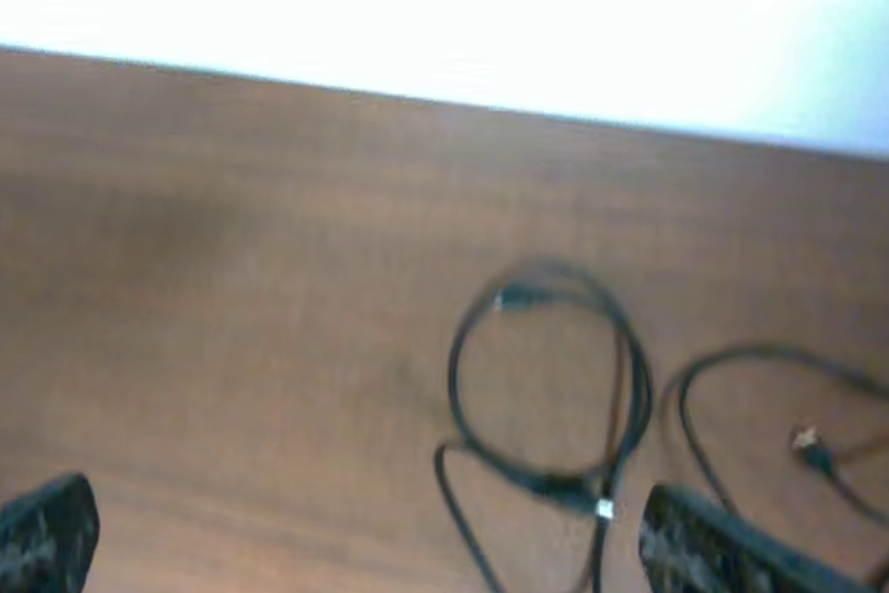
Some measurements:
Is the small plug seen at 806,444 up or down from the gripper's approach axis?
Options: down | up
down
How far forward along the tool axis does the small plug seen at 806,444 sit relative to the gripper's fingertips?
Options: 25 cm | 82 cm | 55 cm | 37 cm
25 cm
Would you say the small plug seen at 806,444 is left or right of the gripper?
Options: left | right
right
